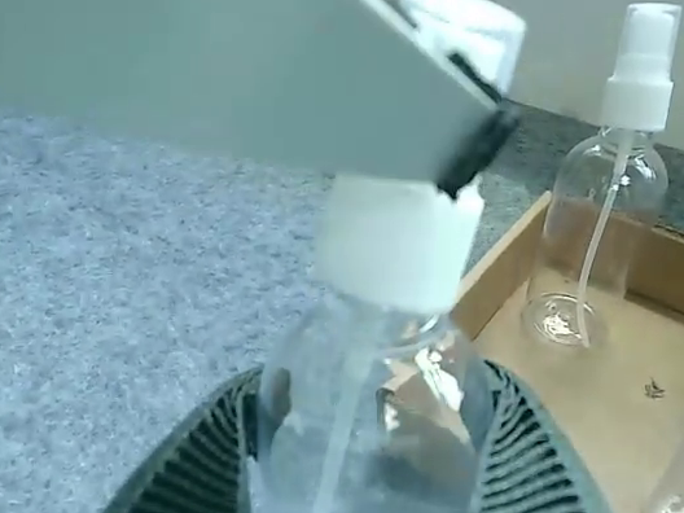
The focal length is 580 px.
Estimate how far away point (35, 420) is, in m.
0.236
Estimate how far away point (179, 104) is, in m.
0.055
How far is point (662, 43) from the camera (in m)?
0.200
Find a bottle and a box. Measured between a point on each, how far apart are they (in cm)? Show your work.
Bottle: pixel (612, 183), depth ≈ 22.4 cm
Box: pixel (626, 404), depth ≈ 24.8 cm
Difference in the image plane ≈ 9.2 cm
Depth difference = 24.8 - 22.4 = 2.4 cm
Distance = √(difference in the image plane² + depth difference²) = √(9.2² + 2.4²) = 9.5 cm
